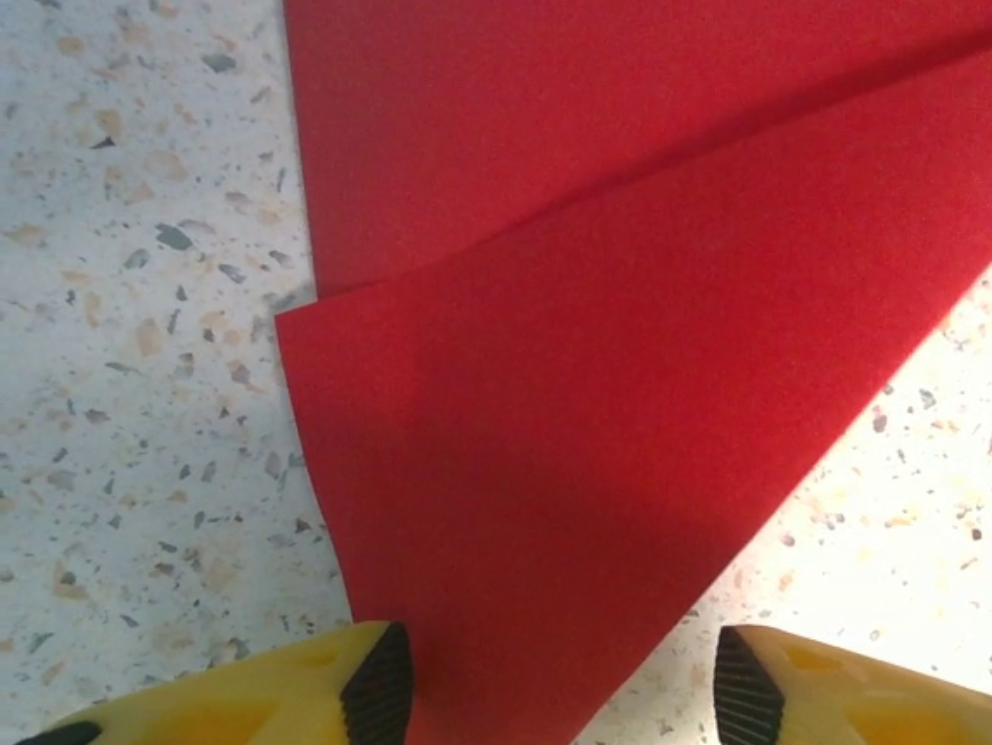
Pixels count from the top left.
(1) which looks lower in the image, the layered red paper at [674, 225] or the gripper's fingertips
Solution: the gripper's fingertips
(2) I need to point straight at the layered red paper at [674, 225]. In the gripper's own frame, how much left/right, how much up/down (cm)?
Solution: right by 1.7cm / up by 5.1cm
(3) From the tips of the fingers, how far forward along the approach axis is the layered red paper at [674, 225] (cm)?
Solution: around 3.8cm
